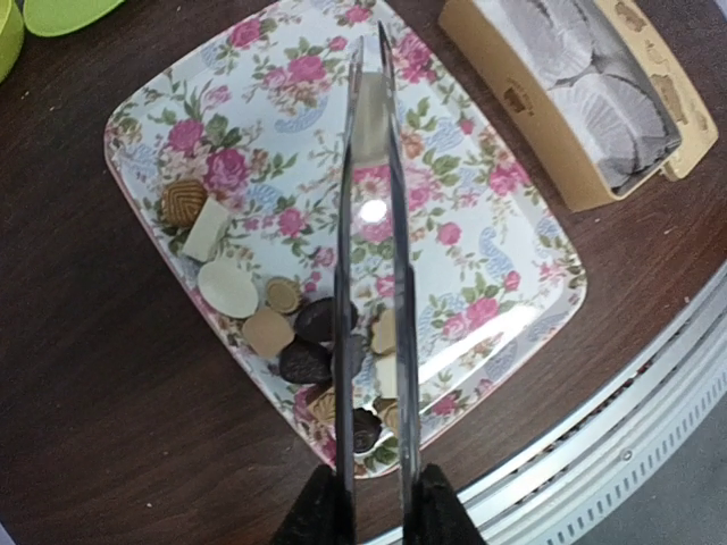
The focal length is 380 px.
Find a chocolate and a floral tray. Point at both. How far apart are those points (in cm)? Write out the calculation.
Chocolate: pixel (303, 360), depth ≈ 21.4 cm
Floral tray: pixel (243, 118), depth ≈ 22.3 cm
Offset across the image ≈ 15.7 cm
Depth offset = 22.3 - 21.4 = 0.9 cm
Total distance = √(offset across the image² + depth offset²) = √(15.7² + 0.9²) = 15.7 cm
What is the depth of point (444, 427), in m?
0.228
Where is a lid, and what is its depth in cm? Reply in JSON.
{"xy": [679, 97], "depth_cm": 26.5}
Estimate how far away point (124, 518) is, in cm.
21.6
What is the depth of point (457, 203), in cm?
24.0
